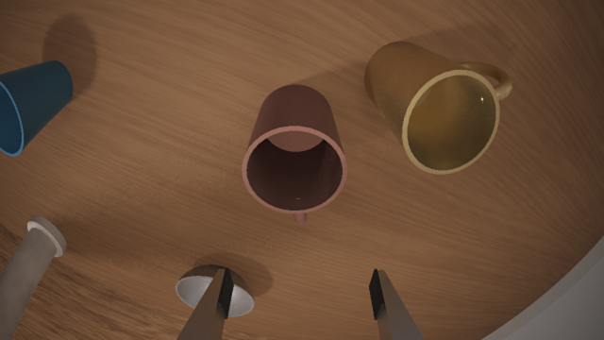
I'm aiming for the bowl @ (198,286): left or right from here? Left
What's the lateral misalignment of the cup @ (31,102) relative to the jaws in cm? 24 cm left
How far forward, along the gripper's axis, is the mug @ (442,110) from the tips of the jaws in cm? Roughly 11 cm
how much to nudge the hand left or right for the mug @ (442,110)
(Unit: cm) 12 cm right
How much lateral travel brings the tool tip in line with pixel (478,161) in cm? 20 cm right
how far the mug @ (294,156) from gripper fingers
(Unit: cm) Roughly 14 cm
left or right of the jaws: pixel (508,119) Right
